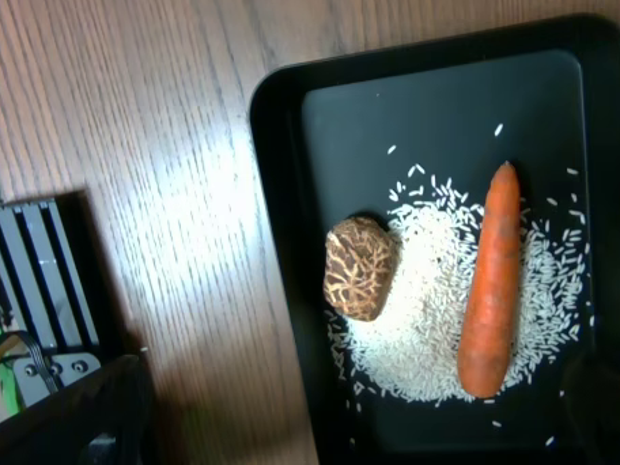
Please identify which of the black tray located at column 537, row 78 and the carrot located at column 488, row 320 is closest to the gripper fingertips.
The carrot.
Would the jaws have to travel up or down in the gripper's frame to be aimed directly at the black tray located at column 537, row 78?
Up.
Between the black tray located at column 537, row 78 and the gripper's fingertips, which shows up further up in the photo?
The black tray located at column 537, row 78.
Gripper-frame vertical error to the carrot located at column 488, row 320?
Down 8.9 cm.
